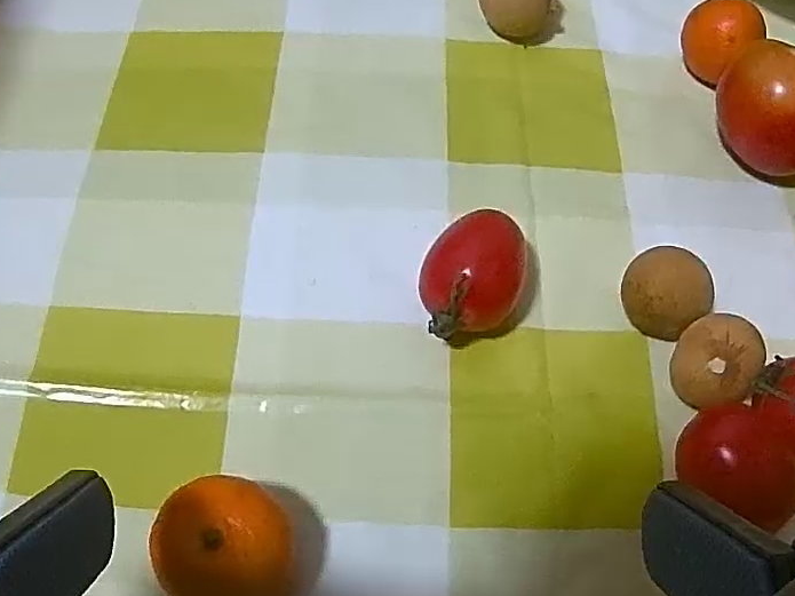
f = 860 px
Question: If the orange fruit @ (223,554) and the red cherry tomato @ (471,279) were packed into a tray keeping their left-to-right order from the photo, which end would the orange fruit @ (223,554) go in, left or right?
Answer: left

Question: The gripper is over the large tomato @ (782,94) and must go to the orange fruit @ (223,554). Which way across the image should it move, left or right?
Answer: left

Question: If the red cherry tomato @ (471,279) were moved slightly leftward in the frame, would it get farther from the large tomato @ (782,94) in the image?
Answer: yes

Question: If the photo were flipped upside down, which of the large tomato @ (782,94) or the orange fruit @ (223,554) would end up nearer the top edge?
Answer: the orange fruit

